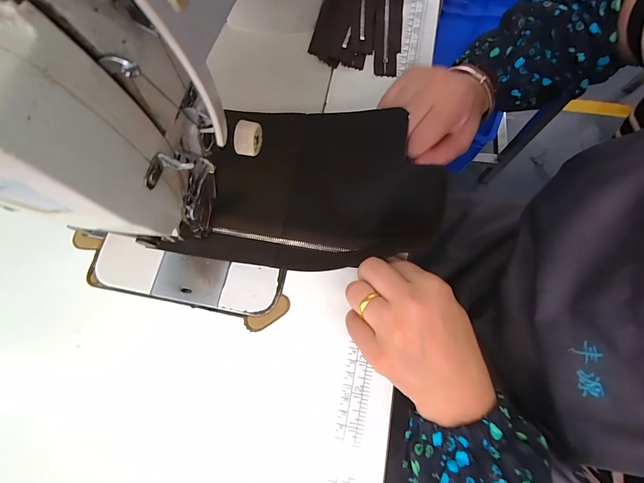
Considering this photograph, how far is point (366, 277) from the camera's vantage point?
241mm

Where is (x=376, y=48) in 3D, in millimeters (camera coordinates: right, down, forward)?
(64, -227, 374)

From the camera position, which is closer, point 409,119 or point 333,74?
point 409,119

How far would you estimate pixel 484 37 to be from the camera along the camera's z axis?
324 mm

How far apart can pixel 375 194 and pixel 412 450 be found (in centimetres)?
21.0

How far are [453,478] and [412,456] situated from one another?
34 mm

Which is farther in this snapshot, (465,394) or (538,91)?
(538,91)

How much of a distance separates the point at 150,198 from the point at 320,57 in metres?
0.29

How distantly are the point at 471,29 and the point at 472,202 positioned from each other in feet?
1.02

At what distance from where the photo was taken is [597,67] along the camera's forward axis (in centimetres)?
32.2

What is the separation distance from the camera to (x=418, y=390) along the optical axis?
0.720 feet

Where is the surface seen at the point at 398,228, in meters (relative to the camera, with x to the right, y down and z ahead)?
(0.070, -0.012, 0.291)

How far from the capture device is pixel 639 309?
0.19m

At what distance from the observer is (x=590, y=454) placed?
214 millimetres

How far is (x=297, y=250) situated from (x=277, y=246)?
2.0 cm

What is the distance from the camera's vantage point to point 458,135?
28.1 cm

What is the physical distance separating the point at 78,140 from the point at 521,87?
0.36m

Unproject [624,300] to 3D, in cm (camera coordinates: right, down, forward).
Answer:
(19.9, 3.9, 20.8)

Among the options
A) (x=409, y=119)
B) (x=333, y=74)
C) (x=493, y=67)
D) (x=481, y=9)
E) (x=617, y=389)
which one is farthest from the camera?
(x=481, y=9)

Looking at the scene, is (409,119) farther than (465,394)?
Yes

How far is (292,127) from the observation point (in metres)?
0.33

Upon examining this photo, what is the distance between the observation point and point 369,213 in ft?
0.99

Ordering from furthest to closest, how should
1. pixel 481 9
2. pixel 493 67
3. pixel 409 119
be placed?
pixel 481 9 → pixel 493 67 → pixel 409 119
